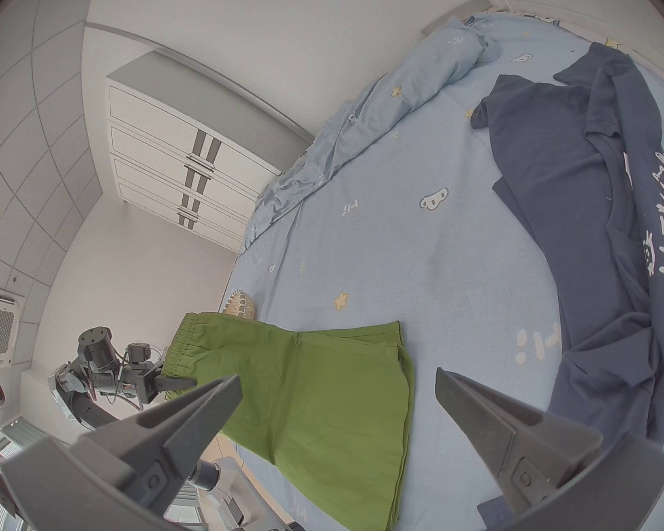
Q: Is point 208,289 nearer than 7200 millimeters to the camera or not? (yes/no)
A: Yes
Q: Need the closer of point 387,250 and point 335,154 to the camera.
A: That's point 387,250.
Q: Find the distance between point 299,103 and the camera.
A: Looks like 1378 millimeters.
